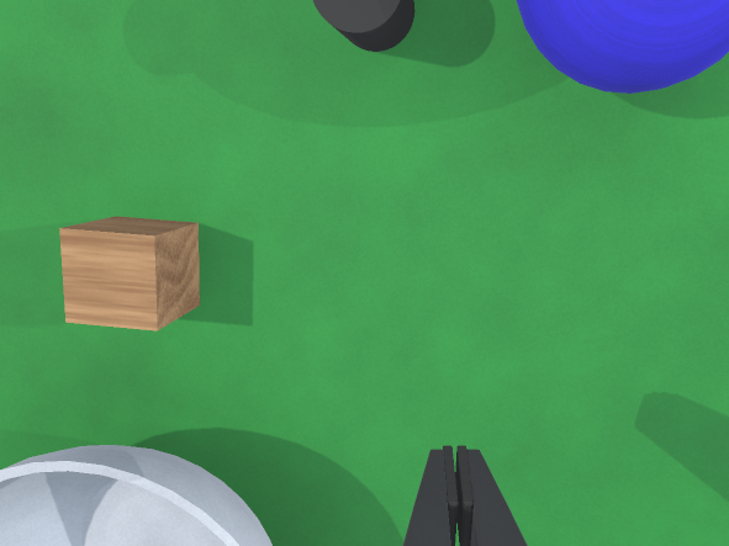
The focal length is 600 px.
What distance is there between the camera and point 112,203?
197mm

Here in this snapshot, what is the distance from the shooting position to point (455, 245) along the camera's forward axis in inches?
7.12

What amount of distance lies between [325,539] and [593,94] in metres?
0.170

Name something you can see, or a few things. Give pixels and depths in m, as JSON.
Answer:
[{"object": "cube", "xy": [130, 271], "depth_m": 0.171}, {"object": "cap", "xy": [365, 9], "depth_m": 0.142}]

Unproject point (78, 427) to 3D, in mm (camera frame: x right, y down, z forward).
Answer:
(-99, 54, 217)

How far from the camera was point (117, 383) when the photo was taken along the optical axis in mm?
211

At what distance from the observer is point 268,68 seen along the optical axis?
0.588 feet

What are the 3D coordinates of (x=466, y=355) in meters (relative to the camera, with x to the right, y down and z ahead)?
(0.033, 0.026, 0.188)

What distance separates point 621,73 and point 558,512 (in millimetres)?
141

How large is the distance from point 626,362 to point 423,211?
3.09 inches

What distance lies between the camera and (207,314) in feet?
0.655

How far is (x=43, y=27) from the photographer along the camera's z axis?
0.188 m

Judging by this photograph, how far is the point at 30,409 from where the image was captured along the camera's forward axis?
0.717 ft

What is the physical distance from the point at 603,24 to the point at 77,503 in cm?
21.9

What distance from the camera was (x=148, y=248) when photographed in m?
0.168
